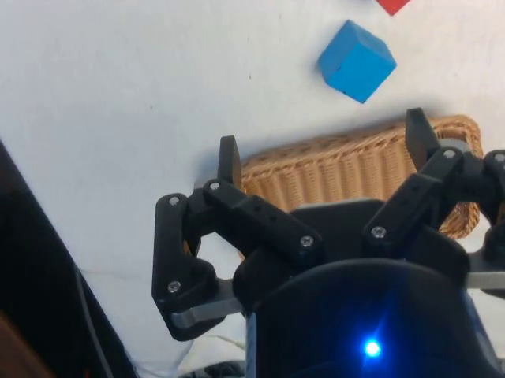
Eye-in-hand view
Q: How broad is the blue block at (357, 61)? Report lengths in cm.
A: 6.4 cm
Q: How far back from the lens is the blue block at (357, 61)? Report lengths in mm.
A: 449 mm
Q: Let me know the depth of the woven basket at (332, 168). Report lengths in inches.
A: 23.2 in
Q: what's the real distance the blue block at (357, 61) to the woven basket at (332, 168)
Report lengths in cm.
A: 16.7 cm
